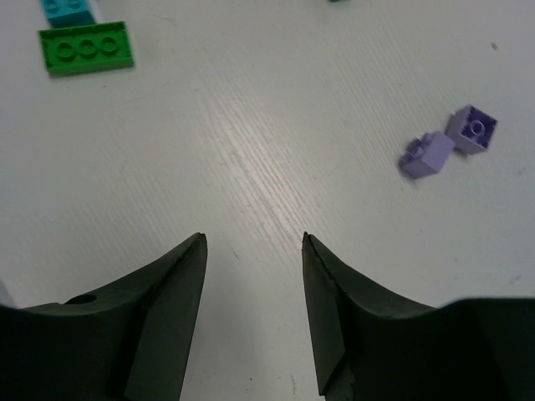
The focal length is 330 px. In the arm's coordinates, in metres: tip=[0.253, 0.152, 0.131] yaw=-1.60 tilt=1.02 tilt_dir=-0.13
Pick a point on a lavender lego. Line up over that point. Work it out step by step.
Lavender lego: at (426, 154)
Going straight down, the gripper lands at: (234, 244)
Gap right in the image ≈ 0.153 m
Gap up in the image ≈ 0.073 m
Image right, in the arm's axes = (cos(yaw), sin(yaw)) = (cos(-1.60), sin(-1.60)) = (-0.029, -1.000)
Image up, in the arm's axes = (-sin(yaw), cos(yaw)) = (1.000, -0.029)
Move = gap right * image right + gap up * image up = 0.153 * (-0.029, -1.000) + 0.073 * (1.000, -0.029) = (0.069, -0.155) m
New position = tip + move = (0.253, 0.152) + (0.069, -0.155) = (0.322, -0.003) m
Length of the move = sqrt(0.069^2 + (-0.155)^2) = 0.170 m
Lined up to begin with (within 0.02 m)? 0.170 >= 0.02, so no
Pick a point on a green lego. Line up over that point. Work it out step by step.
Green lego: at (89, 48)
Going straight down, the gripper lands at: (234, 244)
Gap right in the image ≈ -0.117 m
Gap up in the image ≈ 0.152 m
Image right, in the arm's axes = (cos(yaw), sin(yaw)) = (cos(-1.60), sin(-1.60)) = (-0.029, -1.000)
Image up, in the arm's axes = (-sin(yaw), cos(yaw)) = (1.000, -0.029)
Move = gap right * image right + gap up * image up = -0.117 * (-0.029, -1.000) + 0.152 * (1.000, -0.029) = (0.155, 0.113) m
New position = tip + move = (0.253, 0.152) + (0.155, 0.113) = (0.408, 0.265) m
Length of the move = sqrt(0.155^2 + 0.113^2) = 0.192 m
Lined up to begin with (within 0.02 m)? 0.192 >= 0.02, so no
